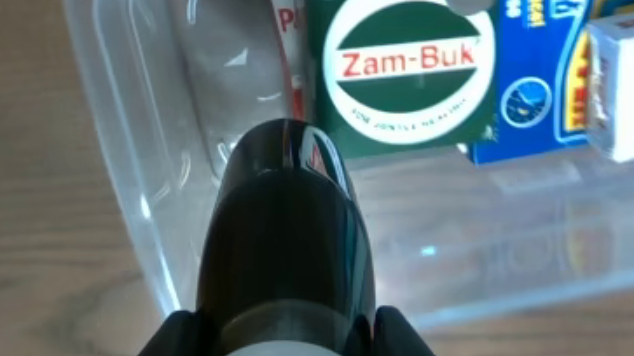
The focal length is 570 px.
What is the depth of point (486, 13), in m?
0.196
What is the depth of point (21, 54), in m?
0.238
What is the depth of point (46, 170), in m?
0.255
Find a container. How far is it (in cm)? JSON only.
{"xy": [563, 225], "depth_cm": 28.1}
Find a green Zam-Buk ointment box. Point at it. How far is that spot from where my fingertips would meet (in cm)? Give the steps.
Where the fingertips would meet: at (263, 339), depth ≈ 9.5 cm
Green Zam-Buk ointment box: at (402, 53), depth ≈ 19.9 cm
Forward = object depth - fingertip depth = 19.9 - 9.5 = 10.4 cm
Right of the fingertips ≈ 4.8 cm
Down from the fingertips ≈ -6.4 cm
Straight-line distance = √(forward² + right² + down²) = √(10.4² + 4.8² + (-6.4)²) = 13.1 cm
